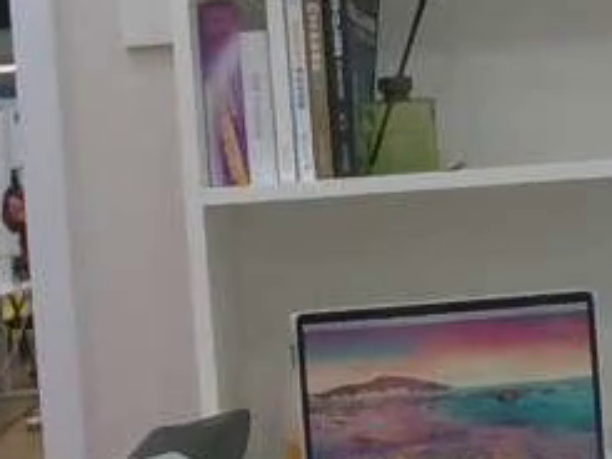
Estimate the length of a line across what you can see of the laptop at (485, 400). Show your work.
True size ~ 29.6 cm
Endpoints: (304, 414), (600, 392)
Size in the image = sqrt((600 - 304)**2 + (414 - 392)**2) = 297 px
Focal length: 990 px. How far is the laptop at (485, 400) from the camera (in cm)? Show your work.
Depth = focal length * true size / size in the image = 990 * 29.6 / 297 = 98.7 cm
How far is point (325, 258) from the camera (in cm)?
126.7
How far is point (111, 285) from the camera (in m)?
1.261
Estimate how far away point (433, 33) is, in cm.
127.3
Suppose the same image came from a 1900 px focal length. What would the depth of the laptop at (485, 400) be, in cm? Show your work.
Depth = focal length * true size / size in the image = 1900 * 29.6 / 297 = 189.4 cm
